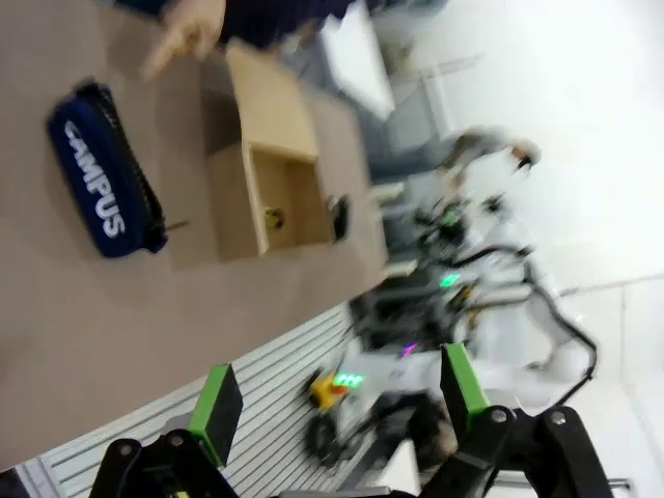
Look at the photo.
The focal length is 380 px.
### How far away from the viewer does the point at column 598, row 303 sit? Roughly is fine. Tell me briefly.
Approximately 334 cm.

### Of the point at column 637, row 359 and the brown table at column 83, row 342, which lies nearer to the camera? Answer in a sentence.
The brown table at column 83, row 342 is in front.

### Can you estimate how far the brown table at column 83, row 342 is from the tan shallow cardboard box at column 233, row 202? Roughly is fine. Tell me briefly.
Roughly 31 cm.

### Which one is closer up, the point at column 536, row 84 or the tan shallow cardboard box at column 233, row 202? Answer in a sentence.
Pretty sure it's the tan shallow cardboard box at column 233, row 202.

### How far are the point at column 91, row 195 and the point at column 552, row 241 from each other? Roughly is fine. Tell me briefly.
About 413 cm.

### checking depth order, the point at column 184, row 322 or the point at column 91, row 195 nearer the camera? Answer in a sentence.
That would be the point at column 91, row 195.

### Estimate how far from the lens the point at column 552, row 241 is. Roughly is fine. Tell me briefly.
355 cm or so.

